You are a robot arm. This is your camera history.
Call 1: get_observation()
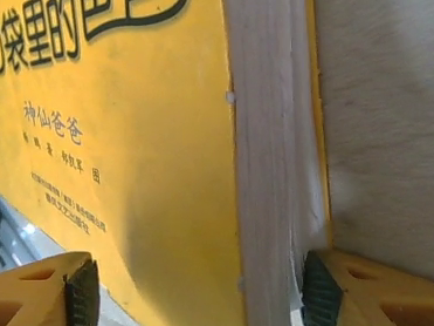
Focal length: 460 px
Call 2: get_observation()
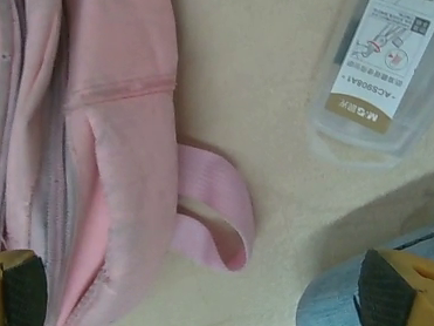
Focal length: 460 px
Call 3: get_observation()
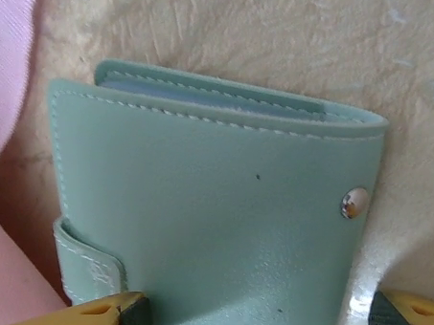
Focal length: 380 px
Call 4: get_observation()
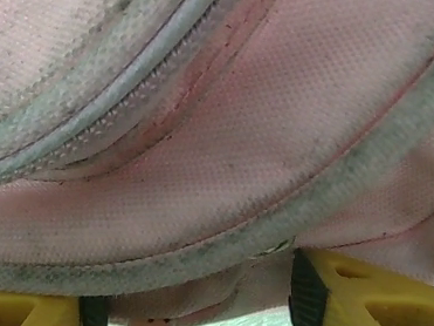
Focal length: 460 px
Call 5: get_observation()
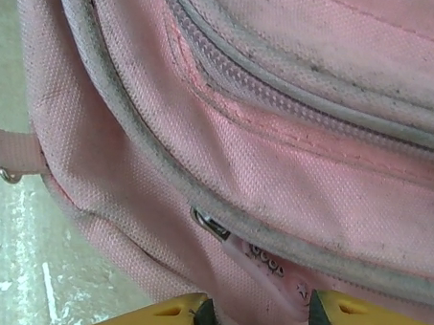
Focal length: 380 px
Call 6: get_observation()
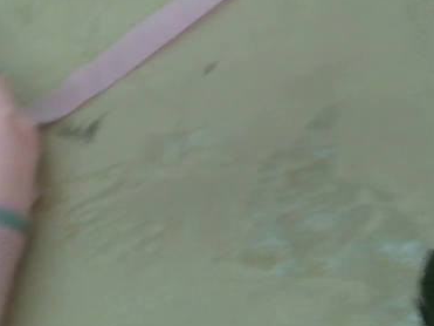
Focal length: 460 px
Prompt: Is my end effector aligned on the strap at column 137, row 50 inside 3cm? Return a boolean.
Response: false

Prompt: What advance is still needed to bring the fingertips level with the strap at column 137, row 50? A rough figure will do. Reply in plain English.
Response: Roughly 26cm.

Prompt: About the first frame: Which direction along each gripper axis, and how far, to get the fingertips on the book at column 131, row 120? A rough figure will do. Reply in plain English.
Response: The move is 1cm left, 3cm up and 1cm forward.

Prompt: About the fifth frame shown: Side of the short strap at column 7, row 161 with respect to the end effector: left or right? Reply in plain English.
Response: Left!

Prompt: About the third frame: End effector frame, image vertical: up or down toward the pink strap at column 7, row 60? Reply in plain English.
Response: Looks like up.

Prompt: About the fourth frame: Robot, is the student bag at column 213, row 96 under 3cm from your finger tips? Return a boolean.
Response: false

